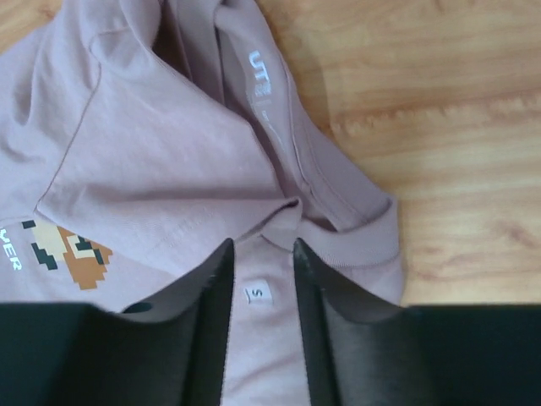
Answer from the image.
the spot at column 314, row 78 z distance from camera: 6.6 in
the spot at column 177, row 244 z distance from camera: 7.5 in
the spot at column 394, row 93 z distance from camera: 6.1 in
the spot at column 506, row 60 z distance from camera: 5.4 in
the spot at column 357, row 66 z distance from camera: 6.3 in
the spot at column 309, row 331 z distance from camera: 4.0 in
